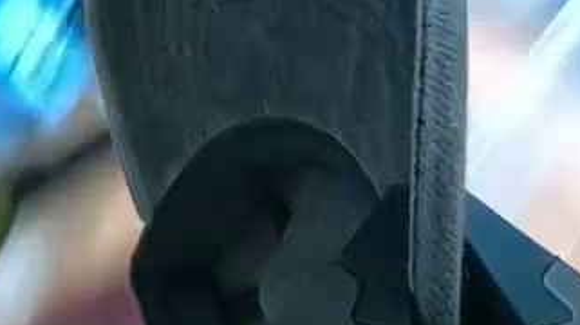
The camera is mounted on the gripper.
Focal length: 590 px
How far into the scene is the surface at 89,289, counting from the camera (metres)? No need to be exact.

About 0.66 metres.

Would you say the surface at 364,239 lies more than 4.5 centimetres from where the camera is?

Yep.

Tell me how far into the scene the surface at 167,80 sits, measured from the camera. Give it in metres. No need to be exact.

About 0.19 metres.

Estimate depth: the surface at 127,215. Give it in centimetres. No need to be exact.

72 centimetres, roughly.

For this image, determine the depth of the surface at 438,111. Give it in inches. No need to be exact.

Close to 3 inches.

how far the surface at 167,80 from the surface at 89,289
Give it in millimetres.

My estimate is 527 millimetres.

